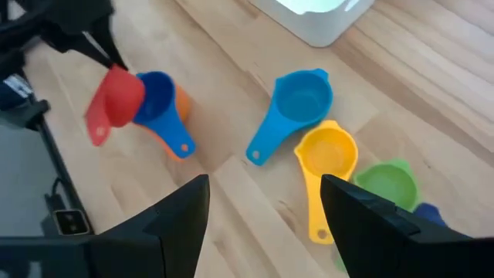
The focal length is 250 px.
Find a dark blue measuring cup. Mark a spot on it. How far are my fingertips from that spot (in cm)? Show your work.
Where the fingertips would meet: at (269, 183), depth ≈ 10.9 cm
Dark blue measuring cup: at (157, 116), depth ≈ 33.9 cm
Forward = object depth - fingertip depth = 33.9 - 10.9 = 23.0 cm
Right of the fingertips ≈ -13.1 cm
Down from the fingertips ≈ -5.1 cm
Total distance = √(forward² + right² + down²) = √(23.0² + (-13.1)² + (-5.1)²) = 27.0 cm
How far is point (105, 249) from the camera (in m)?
0.04
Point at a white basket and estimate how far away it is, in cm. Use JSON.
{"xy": [316, 19], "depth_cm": 31.0}
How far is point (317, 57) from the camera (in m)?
0.37
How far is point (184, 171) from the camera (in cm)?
37.1
